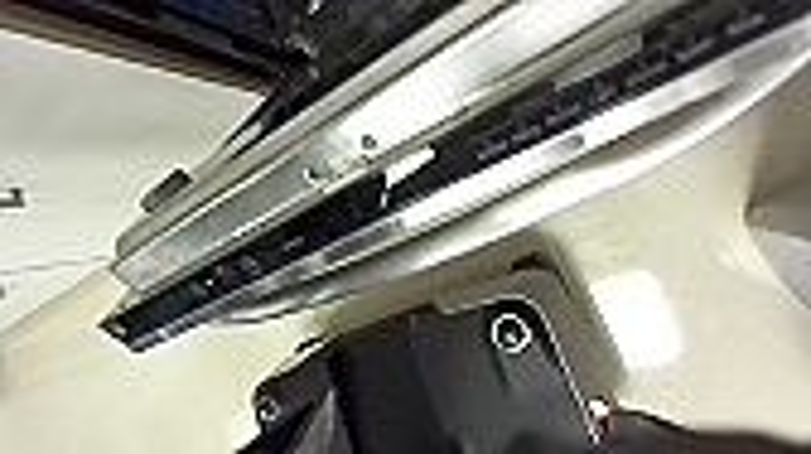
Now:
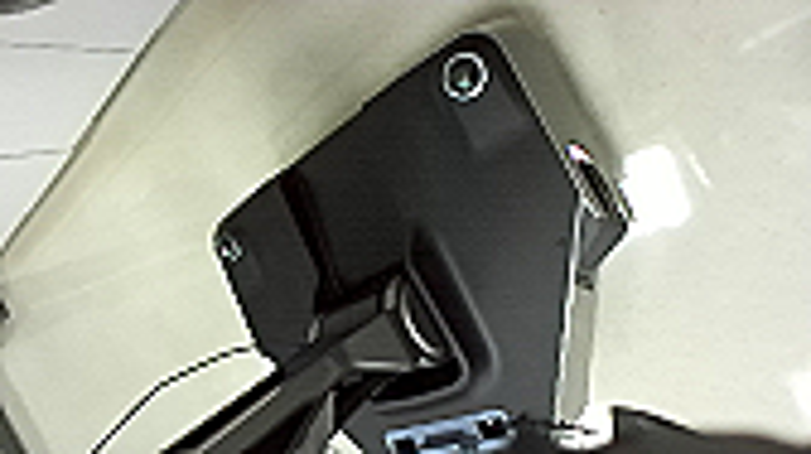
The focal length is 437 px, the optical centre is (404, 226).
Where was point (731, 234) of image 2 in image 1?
out of view
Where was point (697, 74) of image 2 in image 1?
[693, 322]
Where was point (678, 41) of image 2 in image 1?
[678, 292]
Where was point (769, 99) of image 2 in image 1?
[752, 354]
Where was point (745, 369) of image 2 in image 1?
out of view
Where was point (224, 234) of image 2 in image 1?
[266, 396]
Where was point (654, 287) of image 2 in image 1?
out of view
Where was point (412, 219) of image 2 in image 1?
[449, 435]
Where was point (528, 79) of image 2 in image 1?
[561, 343]
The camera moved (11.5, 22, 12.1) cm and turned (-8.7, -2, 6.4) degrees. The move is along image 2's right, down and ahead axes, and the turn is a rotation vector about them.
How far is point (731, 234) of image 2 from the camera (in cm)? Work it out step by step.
Same point in image 1: out of view, so can't triangulate
Depth ≈ 68.1 cm
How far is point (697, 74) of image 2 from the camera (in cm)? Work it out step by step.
Same point in image 1: (693, 322)
Lens distortion: small
With the camera's turn undone = (693, 322) rotated by (8.7, 2, -6.4) degrees = (716, 222)
Shift in y = 222 − 74 = 148 px
Pixels from centre = 222 − 226 = -4 px
Depth = (focal length × move down − pixels from centre × move ahead) / shift = (437 × 22 − (-4) × 12.1) / 148 = (9614 − (-48.4)) / 148 = 9662.4 / 148 = 65.3 cm
